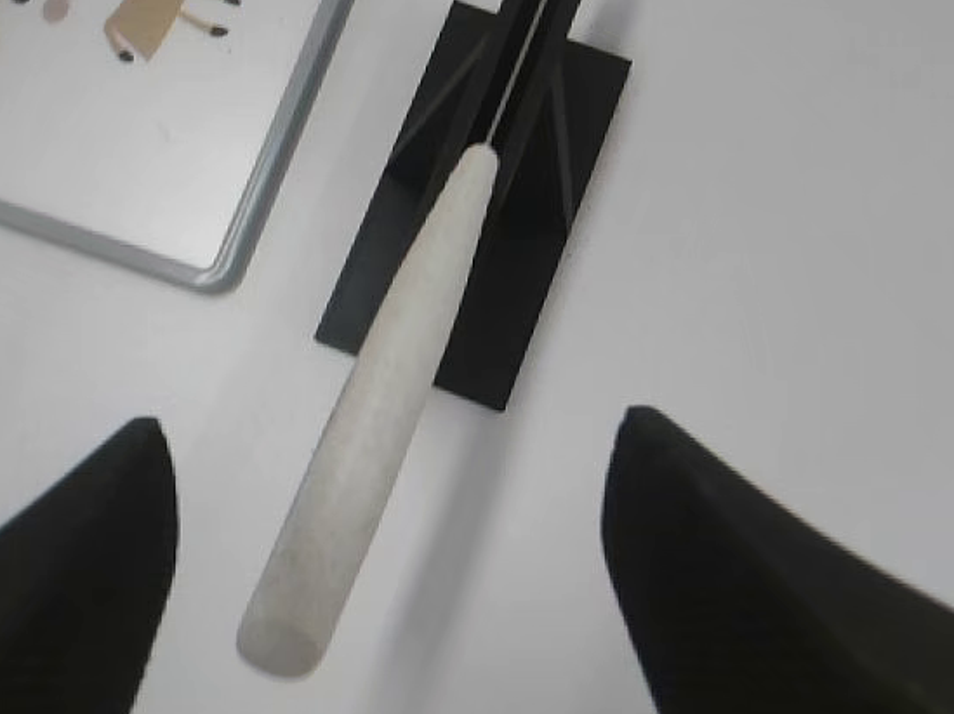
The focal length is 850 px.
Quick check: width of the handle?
The handle has a width of 17 mm.
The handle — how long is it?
Physically, the handle is about 124 mm in length.
